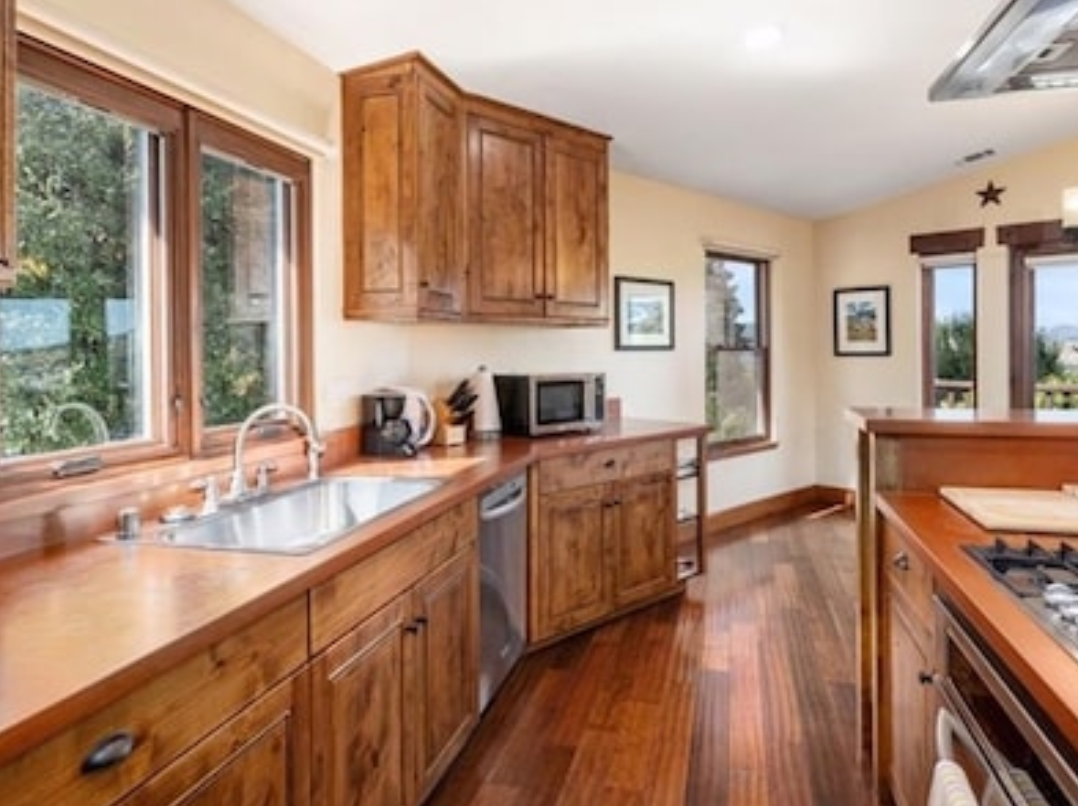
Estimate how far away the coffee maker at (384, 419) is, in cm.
289.3
